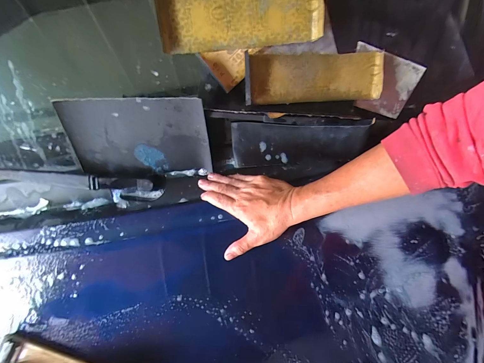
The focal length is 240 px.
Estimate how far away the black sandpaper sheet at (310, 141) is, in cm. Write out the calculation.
Endpoints: (232, 145), (366, 142)
Actual size: about 24.5 cm
Size in the image = sqrt((366 - 232)^2 + (145 - 142)^2) = 134 px
Distance = focal length * actual size / size in the image = 240 * 24.5 / 134 = 43.9 cm
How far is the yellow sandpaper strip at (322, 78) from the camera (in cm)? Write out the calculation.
Endpoints: (245, 79), (383, 74)
Actual size: about 23.8 cm
Size in the image = sqrt((383 - 245)^2 + (79 - 74)^2) = 138 px
Distance = focal length * actual size / size in the image = 240 * 23.8 / 138 = 41.4 cm
